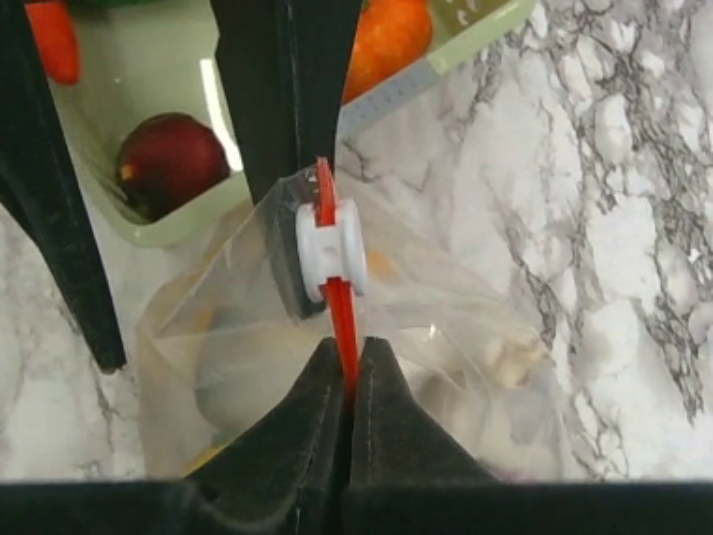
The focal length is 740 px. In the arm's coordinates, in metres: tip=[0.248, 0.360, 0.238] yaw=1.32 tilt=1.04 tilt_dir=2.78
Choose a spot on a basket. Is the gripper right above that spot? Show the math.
Basket: at (148, 47)
Where the gripper would land: (289, 370)
Offset right in the picture ≈ -0.074 m
Offset up in the picture ≈ 0.161 m
Picture right, in the arm's axes = (cos(yaw), sin(yaw)) = (cos(1.32), sin(1.32)) = (0.248, 0.969)
Picture up, in the arm's axes = (-sin(yaw), cos(yaw)) = (-0.969, 0.248)
Move = offset right · picture right + offset up · picture up = -0.074 · (0.248, 0.969) + 0.161 · (-0.969, 0.248) = (-0.174, -0.032) m
New position = tip + move = (0.248, 0.360) + (-0.174, -0.032) = (0.074, 0.328) m
Distance to move = √((-0.174)² + (-0.032)²) = 0.177 m
Lined up (within 0.02 m)? 0.177 ≥ 0.02, so no
